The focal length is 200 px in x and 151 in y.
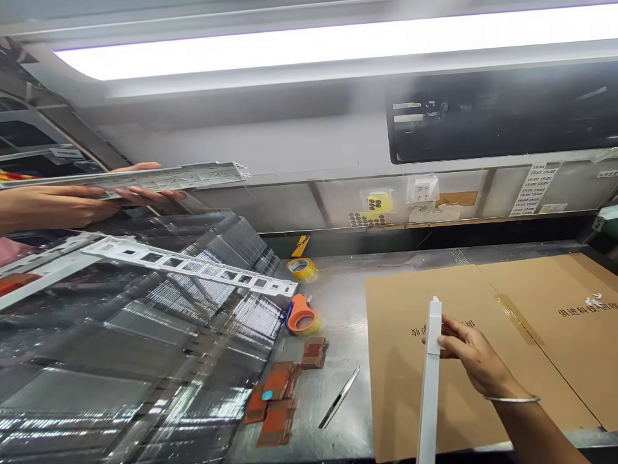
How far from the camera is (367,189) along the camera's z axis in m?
0.64

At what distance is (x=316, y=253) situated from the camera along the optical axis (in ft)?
6.83

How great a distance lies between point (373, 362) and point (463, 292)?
392 mm

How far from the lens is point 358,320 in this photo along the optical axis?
0.65m

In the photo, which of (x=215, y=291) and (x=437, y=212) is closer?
(x=215, y=291)

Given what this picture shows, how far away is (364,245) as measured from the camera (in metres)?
1.78

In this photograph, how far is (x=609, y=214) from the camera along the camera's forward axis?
1.238 feet

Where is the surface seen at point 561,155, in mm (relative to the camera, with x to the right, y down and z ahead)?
(715, -308, 383)

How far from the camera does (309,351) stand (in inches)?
23.38

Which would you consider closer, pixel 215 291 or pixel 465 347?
pixel 465 347

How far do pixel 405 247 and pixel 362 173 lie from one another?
3.356 feet

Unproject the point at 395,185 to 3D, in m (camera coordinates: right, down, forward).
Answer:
(0.263, -0.197, 0.601)

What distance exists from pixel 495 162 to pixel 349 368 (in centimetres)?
86.9

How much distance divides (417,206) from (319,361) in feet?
2.21

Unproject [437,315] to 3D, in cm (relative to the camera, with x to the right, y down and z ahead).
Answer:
(18.1, 16.5, 25.9)

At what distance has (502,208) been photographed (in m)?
0.57

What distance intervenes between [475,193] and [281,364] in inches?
34.50

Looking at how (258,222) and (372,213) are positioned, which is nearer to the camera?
(372,213)

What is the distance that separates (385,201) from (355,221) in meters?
0.17

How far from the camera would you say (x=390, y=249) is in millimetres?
1492

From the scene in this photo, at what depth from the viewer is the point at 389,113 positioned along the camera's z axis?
48.9 cm
